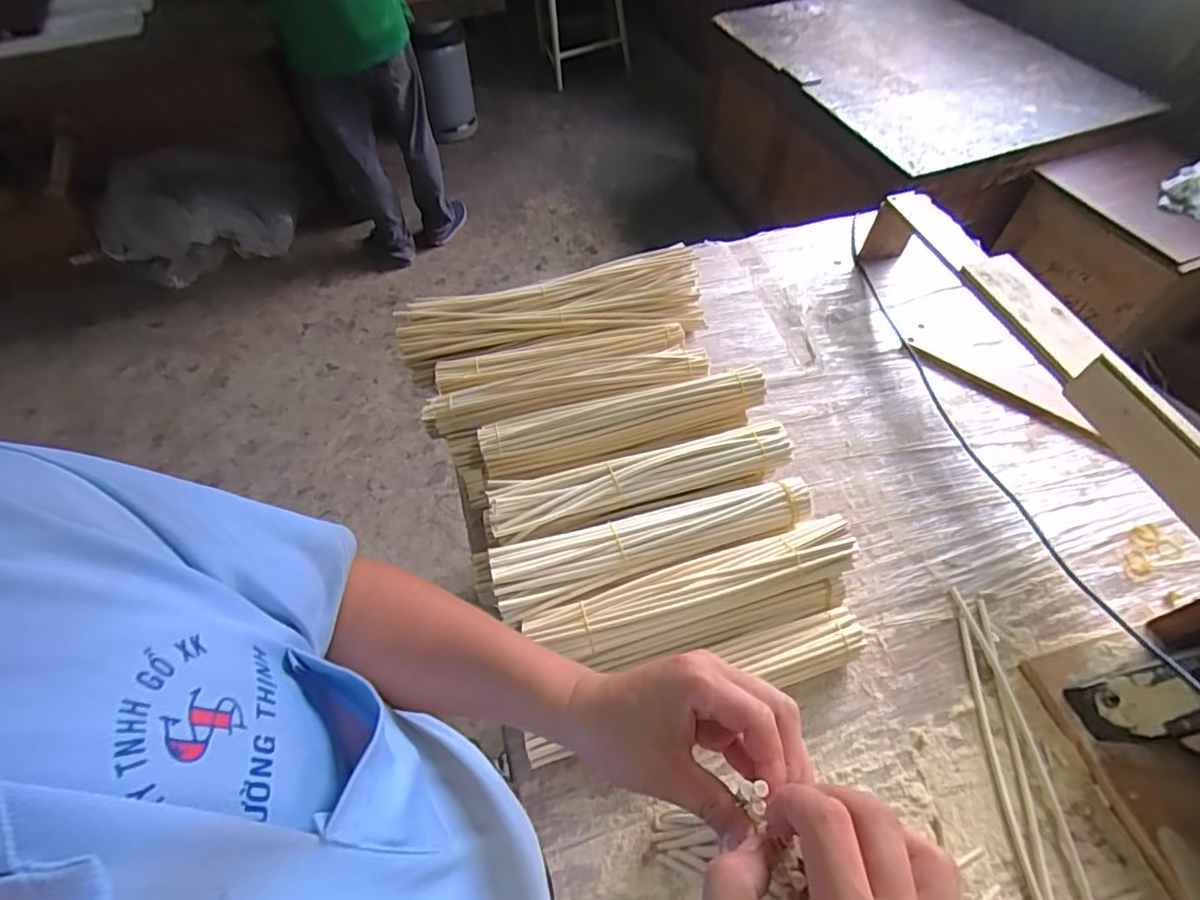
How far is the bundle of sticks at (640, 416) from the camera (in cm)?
76.7
